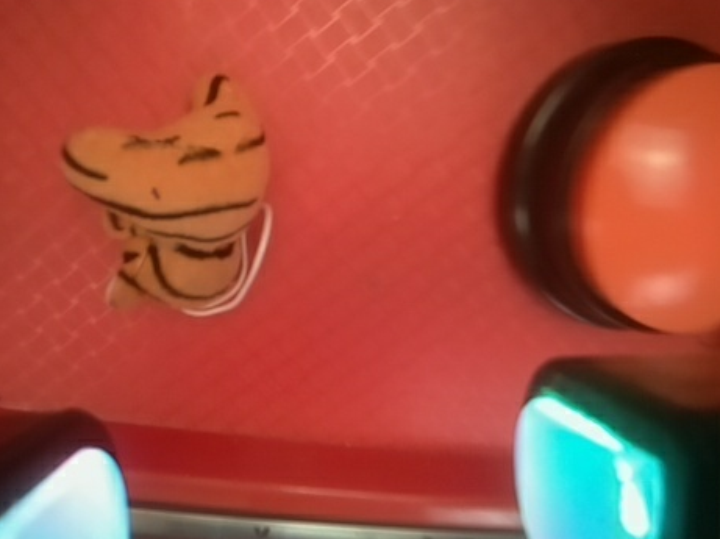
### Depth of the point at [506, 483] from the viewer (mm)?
178

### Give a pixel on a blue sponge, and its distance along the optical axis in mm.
blue sponge not found

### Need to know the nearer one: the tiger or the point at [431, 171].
tiger

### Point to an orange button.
[684, 197]

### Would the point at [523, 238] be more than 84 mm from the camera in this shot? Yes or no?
yes

